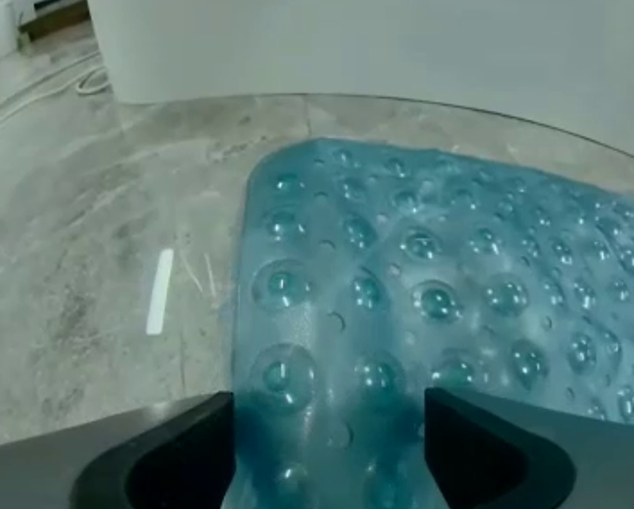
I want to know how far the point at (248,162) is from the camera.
roughly 21.0 centimeters
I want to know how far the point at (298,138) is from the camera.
roughly 23.5 centimeters
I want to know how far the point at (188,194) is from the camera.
roughly 18.4 centimeters
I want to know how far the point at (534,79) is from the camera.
roughly 29.4 centimeters
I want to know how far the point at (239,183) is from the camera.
roughly 19.3 centimeters
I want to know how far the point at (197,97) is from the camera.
roughly 28.2 centimeters
